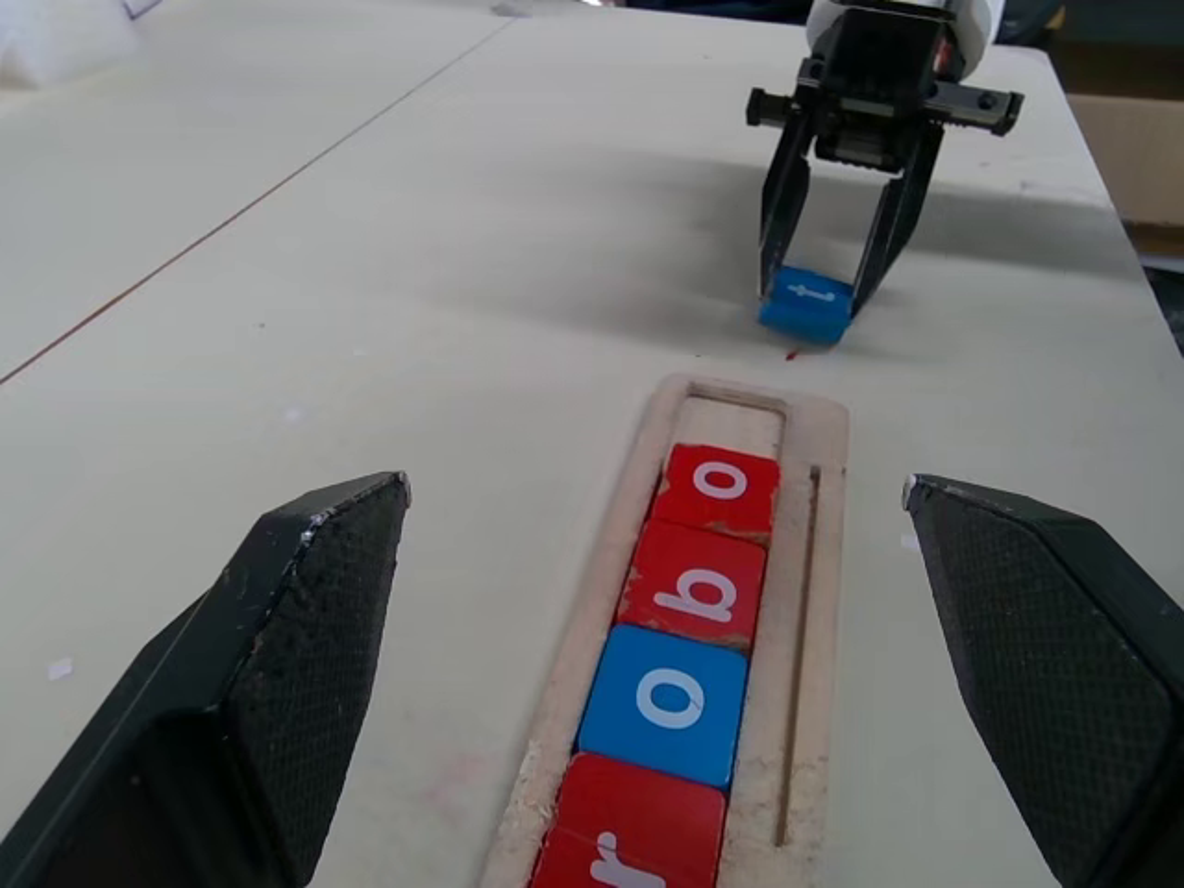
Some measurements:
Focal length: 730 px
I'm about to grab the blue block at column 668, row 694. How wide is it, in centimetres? 3.1 cm wide.
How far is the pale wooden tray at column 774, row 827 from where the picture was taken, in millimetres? 140 mm.
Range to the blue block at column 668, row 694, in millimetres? It's about 155 mm away.
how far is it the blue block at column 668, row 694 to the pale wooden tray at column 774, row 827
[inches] Around 1.3 in.
